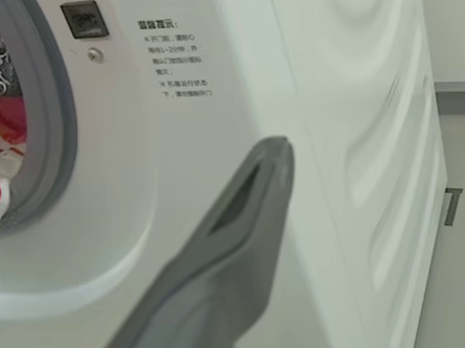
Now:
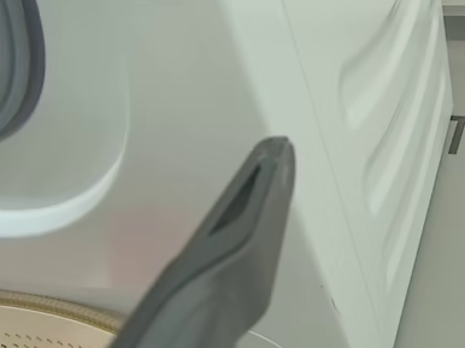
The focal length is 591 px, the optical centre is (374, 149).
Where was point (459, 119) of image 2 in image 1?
[454, 191]
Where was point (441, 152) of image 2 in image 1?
[438, 223]
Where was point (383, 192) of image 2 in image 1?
[387, 265]
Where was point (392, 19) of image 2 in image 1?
[390, 102]
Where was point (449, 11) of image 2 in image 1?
[441, 87]
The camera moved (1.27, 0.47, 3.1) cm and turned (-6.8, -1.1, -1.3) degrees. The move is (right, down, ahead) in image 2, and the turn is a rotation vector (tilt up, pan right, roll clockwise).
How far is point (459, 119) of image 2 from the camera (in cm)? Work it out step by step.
Match in image 1: (454, 191)
Lens distortion: small
Without the rotation = (454, 191) rotated by (6.8, 1.1, 1.3) degrees = (465, 123)
Disparity in x = 465 − 459 = 6 px, too small to triangulate
Depth ≈ 92.0 cm
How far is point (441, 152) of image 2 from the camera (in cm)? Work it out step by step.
Match in image 1: (438, 223)
Lens distortion: small
Without the rotation = (438, 223) rotated by (6.8, 1.1, 1.3) degrees = (448, 154)
Disparity in x = 448 − 441 = 7 px, too small to triangulate
Depth ≈ 84.4 cm
